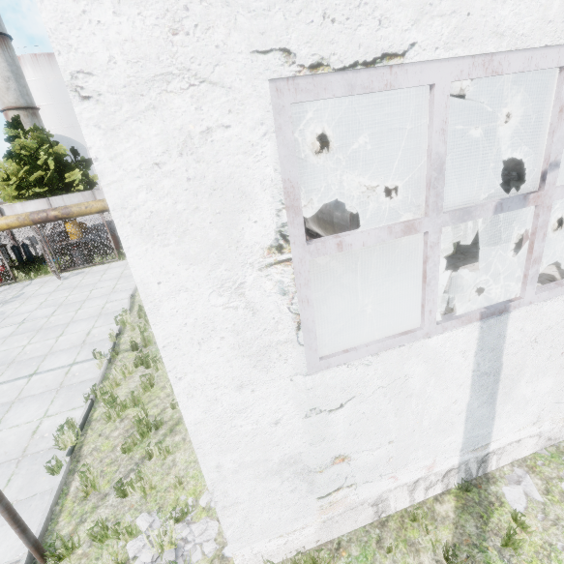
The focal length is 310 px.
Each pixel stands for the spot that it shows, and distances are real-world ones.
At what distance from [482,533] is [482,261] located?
8.86 m

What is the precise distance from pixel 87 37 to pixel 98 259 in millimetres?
18486

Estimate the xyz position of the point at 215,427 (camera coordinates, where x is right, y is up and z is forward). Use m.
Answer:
(-0.63, -1.36, 2.93)

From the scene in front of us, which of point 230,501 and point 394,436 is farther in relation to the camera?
point 394,436

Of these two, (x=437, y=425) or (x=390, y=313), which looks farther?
(x=390, y=313)

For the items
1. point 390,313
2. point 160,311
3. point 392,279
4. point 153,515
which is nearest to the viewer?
point 160,311

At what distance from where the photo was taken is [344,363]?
3139 mm

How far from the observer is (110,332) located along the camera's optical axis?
9532 millimetres

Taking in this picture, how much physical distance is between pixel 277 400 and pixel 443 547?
2843mm

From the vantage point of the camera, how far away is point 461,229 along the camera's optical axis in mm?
13900

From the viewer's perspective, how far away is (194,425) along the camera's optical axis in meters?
2.86

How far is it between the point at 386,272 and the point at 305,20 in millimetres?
9801

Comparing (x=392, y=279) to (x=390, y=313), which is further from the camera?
(x=392, y=279)

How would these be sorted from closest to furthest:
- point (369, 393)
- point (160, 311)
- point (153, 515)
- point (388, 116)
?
point (160, 311), point (369, 393), point (153, 515), point (388, 116)

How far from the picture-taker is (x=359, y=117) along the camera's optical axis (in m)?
20.3

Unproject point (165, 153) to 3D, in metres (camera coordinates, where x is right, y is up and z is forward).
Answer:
(-0.76, 0.85, 1.99)

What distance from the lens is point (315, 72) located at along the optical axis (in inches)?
81.4

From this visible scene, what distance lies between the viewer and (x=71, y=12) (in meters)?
1.62

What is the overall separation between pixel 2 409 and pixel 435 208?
32.5 ft

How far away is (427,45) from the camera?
222 cm

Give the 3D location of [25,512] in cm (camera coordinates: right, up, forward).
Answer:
(-408, -365, 493)

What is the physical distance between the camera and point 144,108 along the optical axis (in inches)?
73.6

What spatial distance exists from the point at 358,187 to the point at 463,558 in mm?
8532
